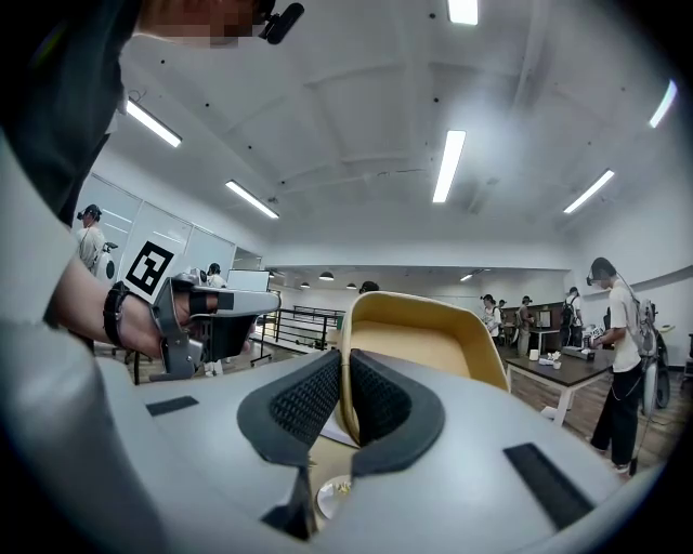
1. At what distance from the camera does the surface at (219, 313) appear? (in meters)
0.17 m.
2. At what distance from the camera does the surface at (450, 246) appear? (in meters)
3.24 m.
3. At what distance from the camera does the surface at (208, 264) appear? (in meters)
2.99 m.
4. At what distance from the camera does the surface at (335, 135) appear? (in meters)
2.24 m.
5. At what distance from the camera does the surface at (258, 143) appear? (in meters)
2.31 m.
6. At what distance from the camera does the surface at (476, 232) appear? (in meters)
3.11 m.
